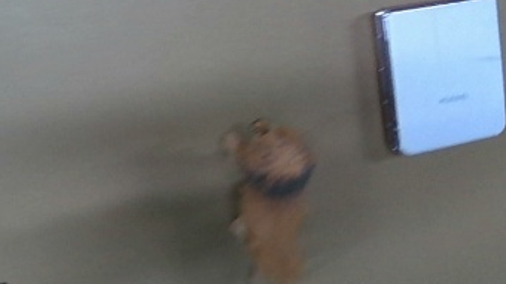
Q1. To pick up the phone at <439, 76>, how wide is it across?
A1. 7.6 centimeters.

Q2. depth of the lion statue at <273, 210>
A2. 29.3 centimeters.

